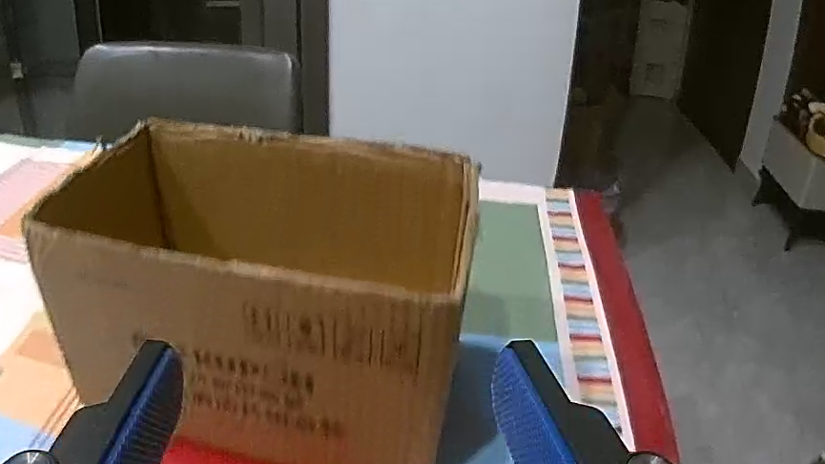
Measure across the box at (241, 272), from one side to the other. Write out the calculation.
True size ≈ 19.9 cm
Opposite edges: (213, 445), (265, 133)
Size in the image = √((265 - 213)² + (445 - 133)²) = 316 px
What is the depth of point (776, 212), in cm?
196.2
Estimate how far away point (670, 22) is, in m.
2.919
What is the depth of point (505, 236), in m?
0.553
